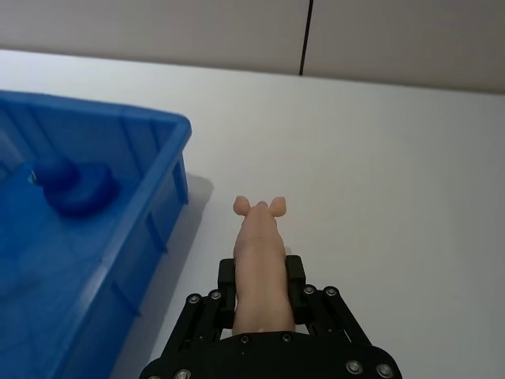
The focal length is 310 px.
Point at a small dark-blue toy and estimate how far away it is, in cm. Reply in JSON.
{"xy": [81, 189], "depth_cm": 23.4}
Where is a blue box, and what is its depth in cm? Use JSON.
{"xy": [76, 274], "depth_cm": 21.4}
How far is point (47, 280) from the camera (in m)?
0.211
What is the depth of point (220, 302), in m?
0.148
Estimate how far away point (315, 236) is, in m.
0.244
